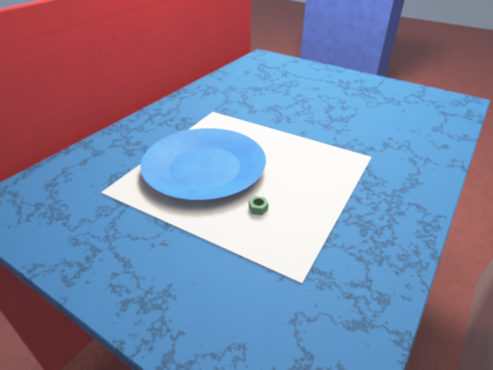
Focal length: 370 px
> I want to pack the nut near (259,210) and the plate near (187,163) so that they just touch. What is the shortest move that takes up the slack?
22 mm
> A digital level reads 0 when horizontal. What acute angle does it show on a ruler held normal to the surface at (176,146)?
69°
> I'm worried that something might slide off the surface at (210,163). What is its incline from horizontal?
0°
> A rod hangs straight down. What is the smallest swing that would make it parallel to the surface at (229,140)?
68°
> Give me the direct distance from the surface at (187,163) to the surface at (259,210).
214 mm
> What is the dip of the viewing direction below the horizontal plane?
39°
